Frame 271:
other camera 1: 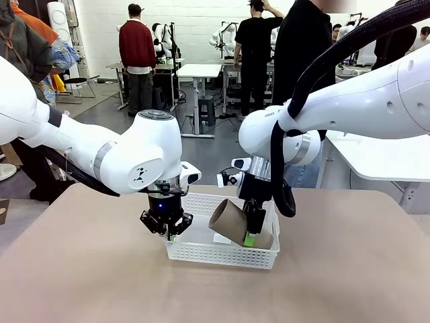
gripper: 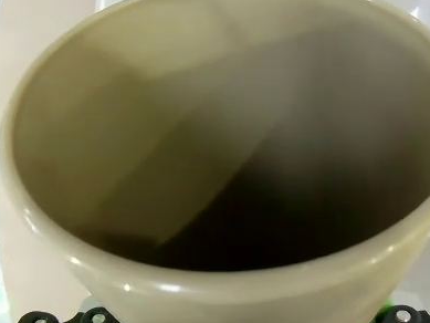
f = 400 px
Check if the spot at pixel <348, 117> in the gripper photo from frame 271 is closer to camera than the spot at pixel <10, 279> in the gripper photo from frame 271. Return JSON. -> {"result": true}
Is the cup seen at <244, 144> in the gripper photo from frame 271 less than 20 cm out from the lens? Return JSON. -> {"result": true}
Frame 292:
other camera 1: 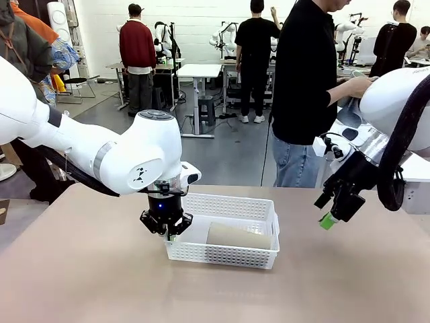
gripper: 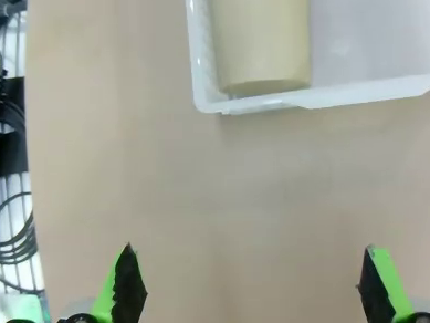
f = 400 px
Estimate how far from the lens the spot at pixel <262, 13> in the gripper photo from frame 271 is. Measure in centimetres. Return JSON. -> {"result_cm": 9.5}
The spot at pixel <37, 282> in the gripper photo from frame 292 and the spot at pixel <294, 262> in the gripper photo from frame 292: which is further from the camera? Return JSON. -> {"result": "spot at pixel <37, 282> in the gripper photo from frame 292"}
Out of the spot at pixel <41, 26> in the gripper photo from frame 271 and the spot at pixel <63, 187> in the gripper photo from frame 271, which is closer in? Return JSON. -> {"result": "spot at pixel <63, 187> in the gripper photo from frame 271"}
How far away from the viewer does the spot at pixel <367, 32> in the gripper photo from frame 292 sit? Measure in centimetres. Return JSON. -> {"result_cm": 29.9}
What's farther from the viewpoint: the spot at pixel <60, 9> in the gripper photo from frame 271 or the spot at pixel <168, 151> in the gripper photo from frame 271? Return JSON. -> {"result": "spot at pixel <60, 9> in the gripper photo from frame 271"}
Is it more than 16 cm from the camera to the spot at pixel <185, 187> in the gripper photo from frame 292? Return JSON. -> {"result": true}
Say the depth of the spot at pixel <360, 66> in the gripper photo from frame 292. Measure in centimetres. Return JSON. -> {"result_cm": 29.8}
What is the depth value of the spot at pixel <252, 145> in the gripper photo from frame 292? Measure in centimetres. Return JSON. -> {"result_cm": 31.3}
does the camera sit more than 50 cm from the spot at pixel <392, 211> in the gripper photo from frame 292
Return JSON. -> {"result": false}
